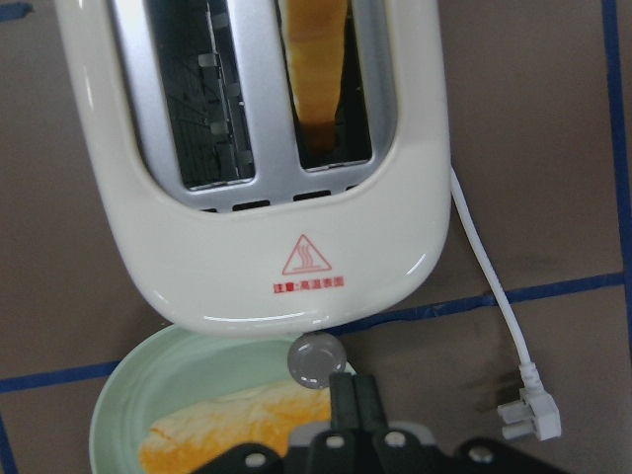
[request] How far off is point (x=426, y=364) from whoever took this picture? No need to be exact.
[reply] 13 inches.
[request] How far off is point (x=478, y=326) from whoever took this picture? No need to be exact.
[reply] 13 inches.
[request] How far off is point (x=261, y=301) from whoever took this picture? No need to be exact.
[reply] 6 inches.
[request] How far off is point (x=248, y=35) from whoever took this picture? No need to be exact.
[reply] 6 inches.
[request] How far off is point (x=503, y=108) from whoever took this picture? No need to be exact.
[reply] 13 inches.
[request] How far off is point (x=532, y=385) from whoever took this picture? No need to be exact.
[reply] 13 inches.
